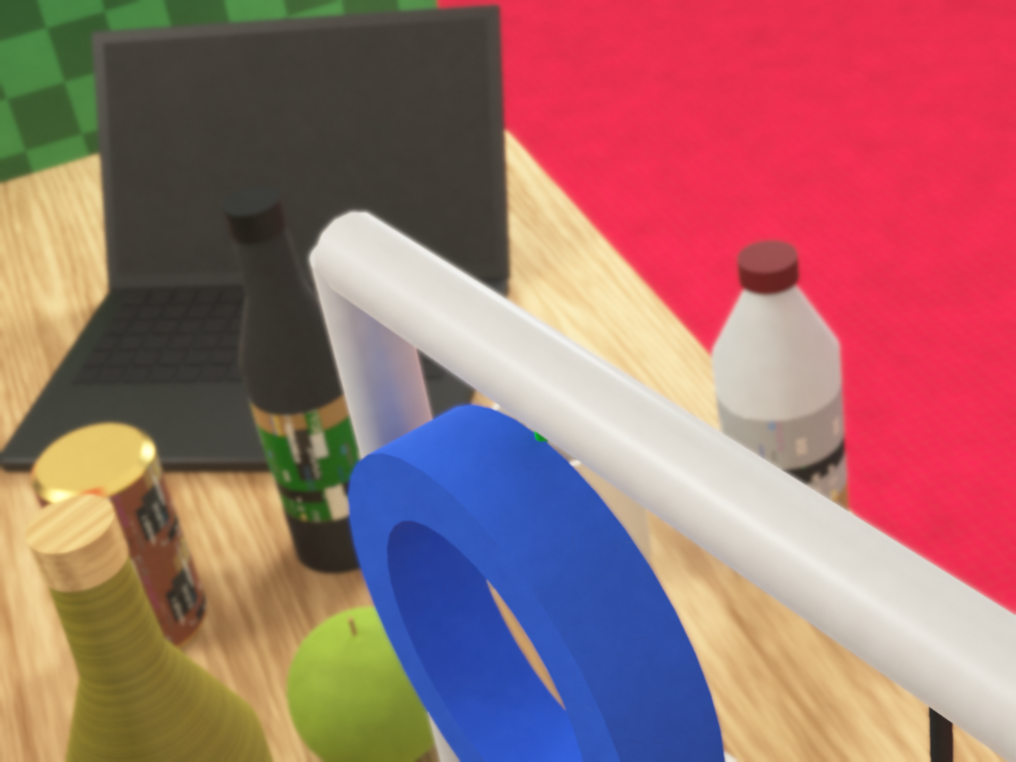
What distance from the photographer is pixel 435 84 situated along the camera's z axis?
121.1cm

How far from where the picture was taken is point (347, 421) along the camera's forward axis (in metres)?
0.95

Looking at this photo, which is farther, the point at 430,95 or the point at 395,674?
the point at 430,95

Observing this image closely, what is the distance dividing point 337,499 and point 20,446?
27.9 centimetres

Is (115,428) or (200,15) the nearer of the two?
(115,428)

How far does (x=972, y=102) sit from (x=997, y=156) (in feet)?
0.59

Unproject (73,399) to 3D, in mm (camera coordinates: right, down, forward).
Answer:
(-293, 12, 1173)

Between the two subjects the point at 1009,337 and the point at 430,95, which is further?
the point at 1009,337

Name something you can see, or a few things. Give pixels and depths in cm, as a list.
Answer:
- laptop (300, 134): 123.9 cm

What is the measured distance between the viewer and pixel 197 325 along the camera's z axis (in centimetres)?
122.3

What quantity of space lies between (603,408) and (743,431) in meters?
0.57

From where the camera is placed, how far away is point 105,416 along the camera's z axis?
1150 millimetres

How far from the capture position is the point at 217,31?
1246 mm

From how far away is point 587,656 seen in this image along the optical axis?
339mm

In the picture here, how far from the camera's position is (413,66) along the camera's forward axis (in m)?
1.21

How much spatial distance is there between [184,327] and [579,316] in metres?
0.28

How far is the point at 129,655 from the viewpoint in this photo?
1.953ft

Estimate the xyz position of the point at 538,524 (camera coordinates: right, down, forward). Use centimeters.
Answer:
(0.6, 2.9, 34.7)
